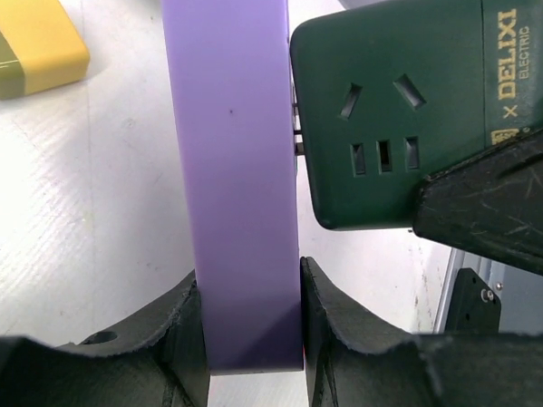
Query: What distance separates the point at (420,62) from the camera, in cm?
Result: 7.8 cm.
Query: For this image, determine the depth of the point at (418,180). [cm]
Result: 8.4 cm.
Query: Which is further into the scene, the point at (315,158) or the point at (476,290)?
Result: The point at (476,290).
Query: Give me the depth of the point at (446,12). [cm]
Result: 7.4 cm.
